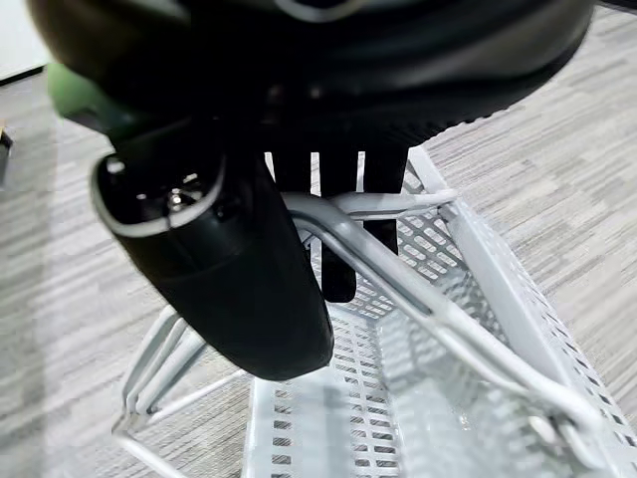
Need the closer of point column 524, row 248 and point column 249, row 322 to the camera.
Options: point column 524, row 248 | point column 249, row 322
point column 249, row 322
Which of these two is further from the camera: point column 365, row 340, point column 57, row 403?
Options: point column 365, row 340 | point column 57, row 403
point column 57, row 403
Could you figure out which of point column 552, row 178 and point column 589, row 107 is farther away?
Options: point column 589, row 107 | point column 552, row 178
point column 589, row 107
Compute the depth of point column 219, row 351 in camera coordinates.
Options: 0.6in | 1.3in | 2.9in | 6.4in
2.9in
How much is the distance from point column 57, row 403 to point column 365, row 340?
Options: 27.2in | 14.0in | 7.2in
27.2in
